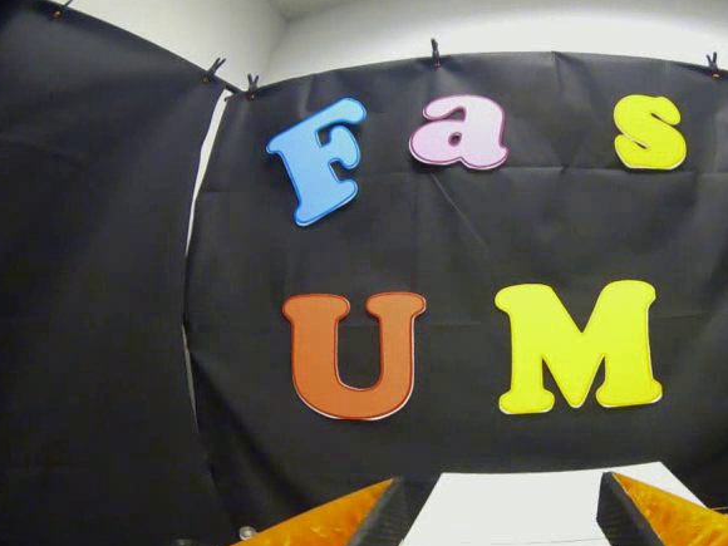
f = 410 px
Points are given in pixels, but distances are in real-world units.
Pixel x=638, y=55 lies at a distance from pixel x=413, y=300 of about 96.6 cm.
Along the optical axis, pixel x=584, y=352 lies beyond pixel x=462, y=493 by 16.6 cm.
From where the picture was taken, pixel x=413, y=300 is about 78.3 cm away.
